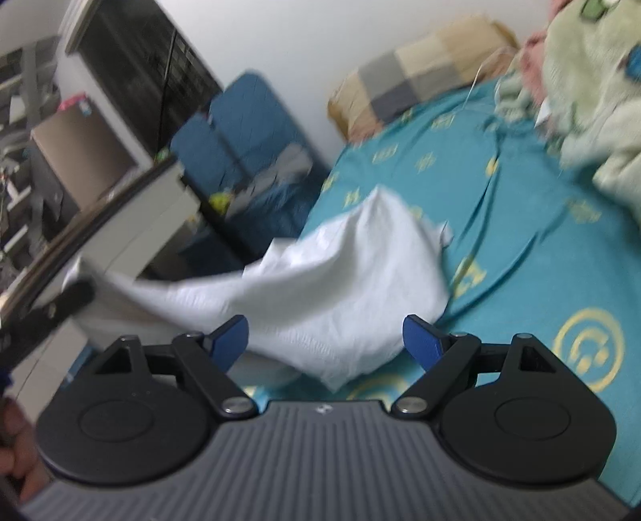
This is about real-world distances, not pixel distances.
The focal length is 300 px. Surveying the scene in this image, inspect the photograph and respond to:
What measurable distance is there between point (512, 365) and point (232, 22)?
1523mm

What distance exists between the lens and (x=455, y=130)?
0.605 meters

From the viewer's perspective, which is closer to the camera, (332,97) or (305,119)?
(332,97)

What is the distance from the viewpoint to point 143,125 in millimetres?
1584

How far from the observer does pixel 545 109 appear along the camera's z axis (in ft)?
1.049

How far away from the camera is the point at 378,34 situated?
93.1 centimetres

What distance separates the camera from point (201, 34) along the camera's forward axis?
108.5 centimetres

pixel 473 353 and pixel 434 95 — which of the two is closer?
pixel 473 353

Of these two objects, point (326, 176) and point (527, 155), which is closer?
point (527, 155)

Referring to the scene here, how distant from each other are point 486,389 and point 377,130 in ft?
3.111

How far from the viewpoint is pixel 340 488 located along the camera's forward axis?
0.115ft

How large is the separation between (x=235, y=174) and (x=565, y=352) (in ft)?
4.903

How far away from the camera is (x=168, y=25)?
1.083m

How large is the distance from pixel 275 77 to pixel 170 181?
74.2cm

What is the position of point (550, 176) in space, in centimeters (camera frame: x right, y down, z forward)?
(32.3, -10.5, 32.8)

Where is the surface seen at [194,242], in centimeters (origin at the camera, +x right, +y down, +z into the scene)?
(-61.8, -3.8, 130.6)

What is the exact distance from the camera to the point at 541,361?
0.224 feet
